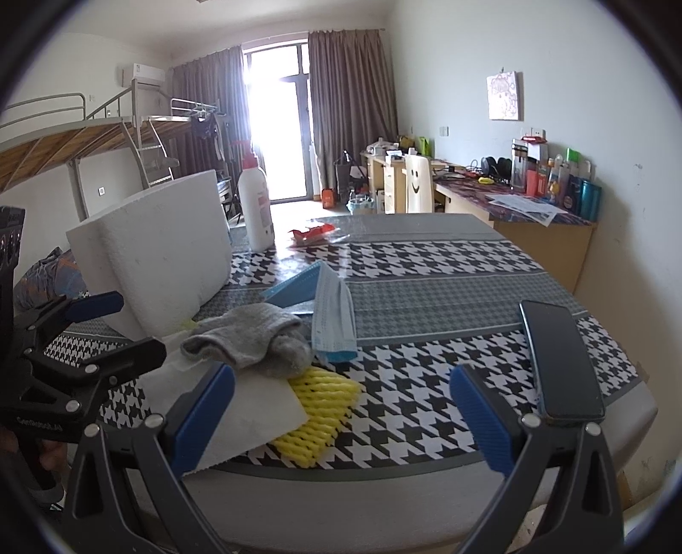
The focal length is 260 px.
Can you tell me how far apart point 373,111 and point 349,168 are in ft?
3.446

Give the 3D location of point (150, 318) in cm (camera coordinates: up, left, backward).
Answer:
(-2.9, 19.8, -21.7)

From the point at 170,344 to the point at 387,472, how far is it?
0.194 m

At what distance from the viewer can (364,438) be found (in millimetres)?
161

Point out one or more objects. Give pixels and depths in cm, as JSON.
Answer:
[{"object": "grey sock", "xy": [252, 337], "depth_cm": 18.7}, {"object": "desk", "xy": [543, 245], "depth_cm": 63.0}, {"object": "white foam box", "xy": [162, 256], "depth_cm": 22.5}, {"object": "dark phone", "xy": [559, 358], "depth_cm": 17.6}, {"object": "red packet", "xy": [313, 235], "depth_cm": 43.5}, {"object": "white pump bottle", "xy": [256, 200], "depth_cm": 39.3}]

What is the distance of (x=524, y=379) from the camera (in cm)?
18.0

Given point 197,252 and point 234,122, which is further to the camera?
point 234,122

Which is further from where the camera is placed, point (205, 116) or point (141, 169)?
point (205, 116)

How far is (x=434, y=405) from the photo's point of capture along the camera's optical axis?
0.178 metres

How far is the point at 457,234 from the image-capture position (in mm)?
464

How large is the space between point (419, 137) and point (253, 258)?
278.3 centimetres

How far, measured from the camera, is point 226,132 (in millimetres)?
2908

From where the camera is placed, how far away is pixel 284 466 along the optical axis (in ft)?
0.472

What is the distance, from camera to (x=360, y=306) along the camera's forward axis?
29.1cm

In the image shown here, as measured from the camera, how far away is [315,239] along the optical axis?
434 mm

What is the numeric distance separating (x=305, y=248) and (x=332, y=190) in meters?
3.229

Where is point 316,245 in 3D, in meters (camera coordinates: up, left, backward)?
(0.077, 0.042, -0.442)

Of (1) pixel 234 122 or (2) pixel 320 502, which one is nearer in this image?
(2) pixel 320 502
